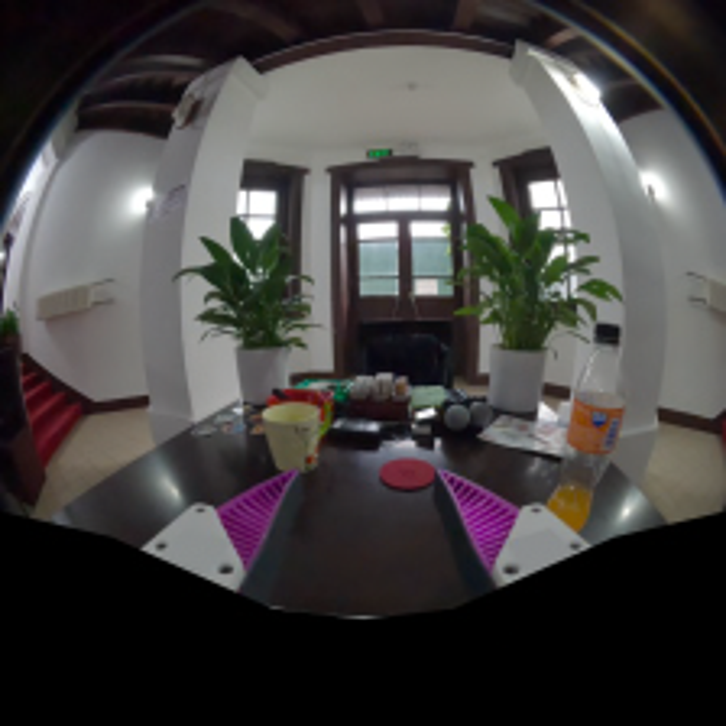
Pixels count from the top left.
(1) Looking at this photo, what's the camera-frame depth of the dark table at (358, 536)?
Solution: 28.0 centimetres
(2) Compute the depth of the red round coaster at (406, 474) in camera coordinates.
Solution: 40.7 centimetres
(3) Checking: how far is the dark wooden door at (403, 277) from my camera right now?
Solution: 375.0 centimetres
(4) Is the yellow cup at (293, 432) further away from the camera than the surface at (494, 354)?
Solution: No
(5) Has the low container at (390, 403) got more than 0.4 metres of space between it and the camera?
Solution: Yes
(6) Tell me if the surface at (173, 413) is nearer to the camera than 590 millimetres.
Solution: No
